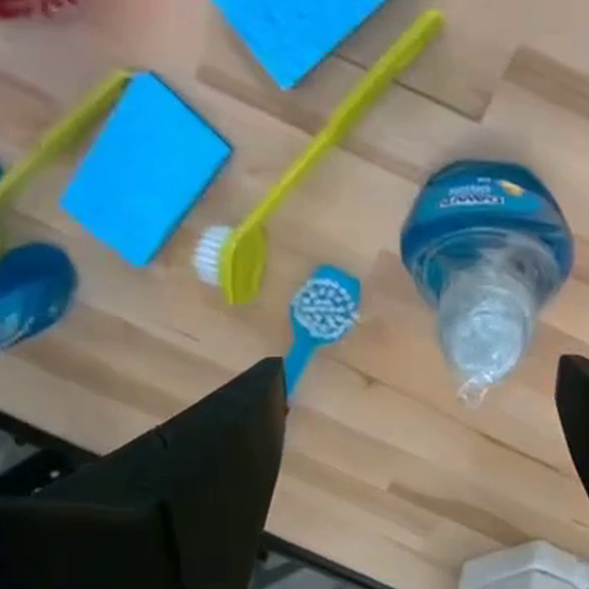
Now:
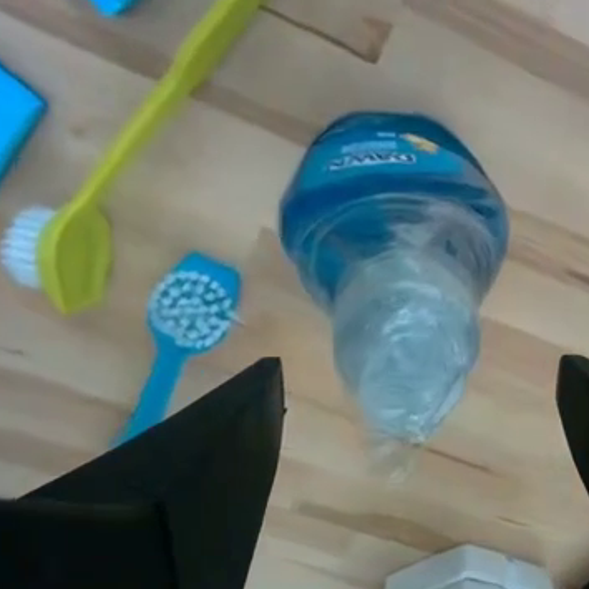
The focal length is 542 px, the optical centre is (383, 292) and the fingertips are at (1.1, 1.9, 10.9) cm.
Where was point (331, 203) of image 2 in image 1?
[438, 232]
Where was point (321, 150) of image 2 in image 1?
[433, 190]
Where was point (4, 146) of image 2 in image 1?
[201, 180]
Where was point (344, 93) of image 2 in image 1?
[454, 146]
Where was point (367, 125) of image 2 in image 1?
[470, 171]
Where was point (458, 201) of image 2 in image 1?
[532, 234]
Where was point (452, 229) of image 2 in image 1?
[523, 253]
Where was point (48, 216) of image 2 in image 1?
[227, 232]
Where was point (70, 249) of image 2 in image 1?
[241, 257]
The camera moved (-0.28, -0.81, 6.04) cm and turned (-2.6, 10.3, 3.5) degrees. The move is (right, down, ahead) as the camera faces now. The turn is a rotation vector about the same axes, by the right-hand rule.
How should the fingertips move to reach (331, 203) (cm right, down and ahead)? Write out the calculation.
Match in image 1: (438, 232)
Lens distortion: small
With the camera's turn undone = (438, 232) rotated by (2.6, -10.3, -3.5) degrees = (336, 207)
Disparity in x = 336 - 331 = 5 px, too small to triangulate
Estimated depth ≈ 17.8 cm
Right of the camera = (x - centre x) * depth / focal length = (331 - 383) * 17.8 / 542 = -1.7 cm
Down from the camera = (y - centre y) * depth / focal length = (203 - 292) * 17.8 / 542 = -2.9 cm
From the fingertips = (right, down, depth) - fingertips = (-1.7, -2.9, 17.8) - (1.1, 1.9, 10.9) = (-2.8, -4.8, 6.9) cm
Between the fingers? no
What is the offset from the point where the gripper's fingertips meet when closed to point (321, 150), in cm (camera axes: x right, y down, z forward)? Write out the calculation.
Match in image 1: (433, 190)
Lens distortion: small, but the parallax is too slight for a reliable depth
Estimated depth ≈ 20.0 cm
Right of the camera = (x - centre x) * depth / focal length = (321 - 383) * 20.0 / 542 = -2.3 cm
Down from the camera = (y - centre y) * depth / focal length = (150 - 292) * 20.0 / 542 = -5.2 cm
From the fingertips = (right, down, depth) - fingertips = (-2.3, -5.2, 20.0) - (1.1, 1.9, 10.9) = (-3.4, -7.1, 9.1) cm
Between the fingers? no
